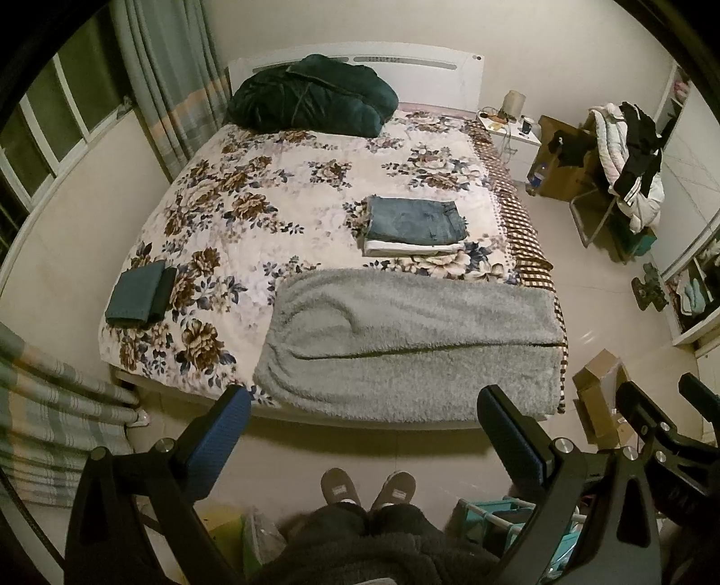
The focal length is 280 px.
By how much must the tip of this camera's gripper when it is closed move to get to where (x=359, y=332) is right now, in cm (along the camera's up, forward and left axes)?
(-3.9, 60.1, 1.2)

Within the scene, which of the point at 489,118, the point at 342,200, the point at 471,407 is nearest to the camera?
the point at 471,407

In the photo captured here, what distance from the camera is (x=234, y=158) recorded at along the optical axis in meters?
1.170

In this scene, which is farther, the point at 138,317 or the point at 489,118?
the point at 489,118

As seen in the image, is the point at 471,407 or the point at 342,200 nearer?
the point at 471,407

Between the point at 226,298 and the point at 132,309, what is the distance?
0.392 meters

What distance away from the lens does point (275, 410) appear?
0.703 meters

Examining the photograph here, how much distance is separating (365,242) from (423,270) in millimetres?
201

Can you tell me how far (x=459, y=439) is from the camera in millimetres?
1007

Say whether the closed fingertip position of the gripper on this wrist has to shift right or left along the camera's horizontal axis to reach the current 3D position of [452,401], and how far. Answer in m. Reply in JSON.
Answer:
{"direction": "right", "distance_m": 0.234}

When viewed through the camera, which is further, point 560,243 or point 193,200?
point 560,243

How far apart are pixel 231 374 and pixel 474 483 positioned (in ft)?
3.388

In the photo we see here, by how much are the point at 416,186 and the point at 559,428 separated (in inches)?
51.68

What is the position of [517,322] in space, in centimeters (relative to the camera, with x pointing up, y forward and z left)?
(-5.4, 73.0, -45.8)

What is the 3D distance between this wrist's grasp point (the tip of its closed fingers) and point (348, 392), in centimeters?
58.0

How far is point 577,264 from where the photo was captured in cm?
145.2

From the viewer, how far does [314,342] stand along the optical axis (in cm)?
73.3

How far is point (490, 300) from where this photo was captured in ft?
2.512

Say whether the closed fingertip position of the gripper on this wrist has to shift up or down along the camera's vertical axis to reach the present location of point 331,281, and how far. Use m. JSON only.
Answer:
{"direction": "up", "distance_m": 0.101}

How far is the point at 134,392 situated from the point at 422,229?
1552 millimetres

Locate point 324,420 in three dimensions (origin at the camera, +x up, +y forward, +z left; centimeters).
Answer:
(-32.4, 71.7, 11.1)

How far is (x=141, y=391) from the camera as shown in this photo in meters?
1.050

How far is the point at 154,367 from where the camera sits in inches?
27.73

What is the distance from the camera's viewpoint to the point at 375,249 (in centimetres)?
84.1

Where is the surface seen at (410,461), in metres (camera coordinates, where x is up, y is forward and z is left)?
(-0.633, 0.975, -0.189)

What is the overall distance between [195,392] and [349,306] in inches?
21.67

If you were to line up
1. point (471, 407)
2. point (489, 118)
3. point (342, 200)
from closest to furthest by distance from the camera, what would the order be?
1. point (471, 407)
2. point (342, 200)
3. point (489, 118)
